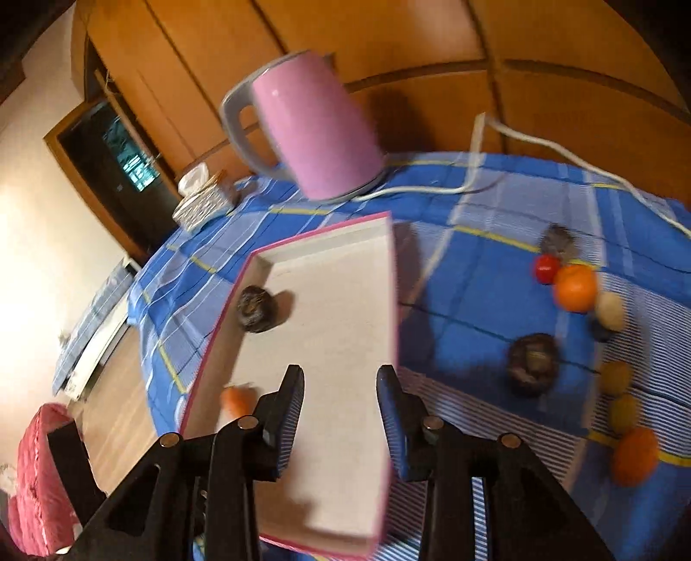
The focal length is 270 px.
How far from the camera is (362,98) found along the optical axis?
387 millimetres

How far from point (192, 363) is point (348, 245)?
233mm

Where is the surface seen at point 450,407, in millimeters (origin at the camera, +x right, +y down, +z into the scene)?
(71, 69, 153)

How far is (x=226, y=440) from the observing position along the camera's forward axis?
6.6cm

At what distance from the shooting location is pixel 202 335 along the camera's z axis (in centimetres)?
31.0

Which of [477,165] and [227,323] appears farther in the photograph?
[477,165]

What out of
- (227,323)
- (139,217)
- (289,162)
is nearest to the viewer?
(227,323)

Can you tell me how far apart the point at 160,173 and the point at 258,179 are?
1.51m

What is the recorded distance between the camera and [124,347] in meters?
1.63

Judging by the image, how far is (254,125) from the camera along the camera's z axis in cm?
60.7

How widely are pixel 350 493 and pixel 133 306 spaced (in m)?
0.71

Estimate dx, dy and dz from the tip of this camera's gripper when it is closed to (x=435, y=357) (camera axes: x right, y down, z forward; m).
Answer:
(0.067, 0.003, 0.050)

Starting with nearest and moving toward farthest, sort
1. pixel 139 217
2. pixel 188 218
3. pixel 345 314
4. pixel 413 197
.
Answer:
pixel 345 314 < pixel 413 197 < pixel 188 218 < pixel 139 217

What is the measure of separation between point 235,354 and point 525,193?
1.248ft

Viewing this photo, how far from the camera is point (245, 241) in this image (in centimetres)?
43.9

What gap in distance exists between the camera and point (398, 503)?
123 millimetres

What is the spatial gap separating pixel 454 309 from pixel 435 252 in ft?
0.23

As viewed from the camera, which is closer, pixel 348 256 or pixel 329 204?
pixel 348 256

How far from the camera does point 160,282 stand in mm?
508

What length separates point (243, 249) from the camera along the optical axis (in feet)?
1.39

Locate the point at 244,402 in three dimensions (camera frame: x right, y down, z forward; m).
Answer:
(-0.084, 0.088, 0.209)

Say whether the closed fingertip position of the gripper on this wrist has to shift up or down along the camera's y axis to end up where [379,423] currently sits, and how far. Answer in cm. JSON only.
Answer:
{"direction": "down", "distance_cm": 4.3}

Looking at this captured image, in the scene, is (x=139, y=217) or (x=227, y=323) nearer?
(x=227, y=323)

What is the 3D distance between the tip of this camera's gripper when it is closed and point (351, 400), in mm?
60

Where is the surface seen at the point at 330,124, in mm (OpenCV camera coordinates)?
(-13, -231, 291)

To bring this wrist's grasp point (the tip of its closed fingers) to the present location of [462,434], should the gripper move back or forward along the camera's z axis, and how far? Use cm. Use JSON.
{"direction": "back", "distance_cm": 6.0}

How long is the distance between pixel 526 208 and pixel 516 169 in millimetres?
98
